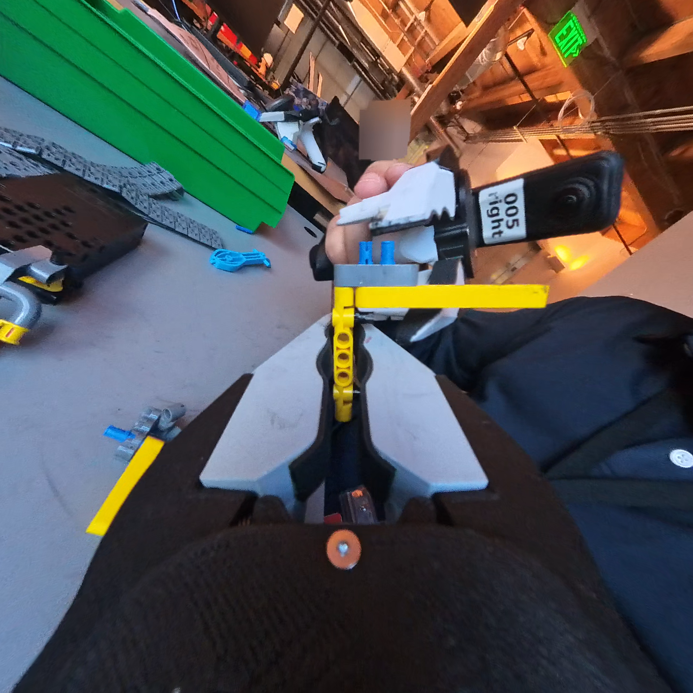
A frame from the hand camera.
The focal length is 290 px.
Q1. For the point at (196, 437) and the point at (417, 33), whose distance to the camera is larger? Reply in plain English.
A1. Of the point at (196, 437) and the point at (417, 33), the more remote from the camera is the point at (417, 33).

Q2. For the point at (340, 282) and the point at (657, 34), whose distance to the camera is larger? Reply in plain English.
A2. Of the point at (340, 282) and the point at (657, 34), the more remote from the camera is the point at (657, 34).

Q3. For the point at (565, 15) and the point at (39, 598), whose distance to the camera is larger? Reply in plain English.
A3. Of the point at (565, 15) and the point at (39, 598), the more remote from the camera is the point at (565, 15).

Q4. Does the point at (137, 18) fall at a range of less than 7 inches from the camera?
A4. no

Q5. how far is the point at (196, 437) from the point at (417, 33) in real life
Measure in inches. Reply in plain English.
A5. As the crow flies, the point at (417, 33) to the point at (196, 437) is 283.5 inches.

